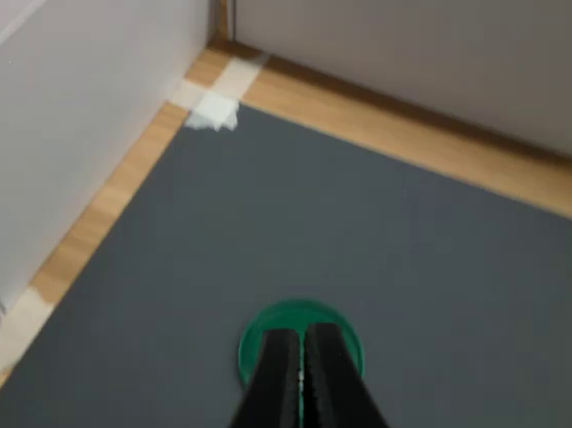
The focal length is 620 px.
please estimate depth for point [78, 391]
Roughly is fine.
About 43 cm.

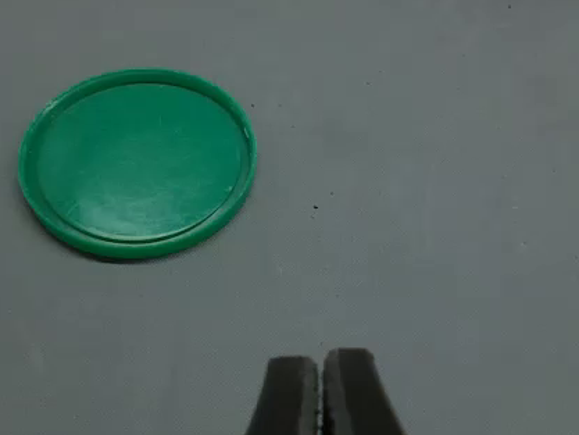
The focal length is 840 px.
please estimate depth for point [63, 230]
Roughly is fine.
About 29 cm.

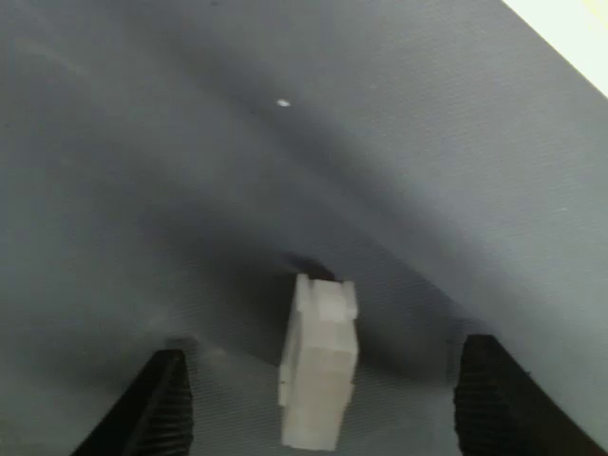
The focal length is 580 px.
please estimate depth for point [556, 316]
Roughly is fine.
About 12 cm.

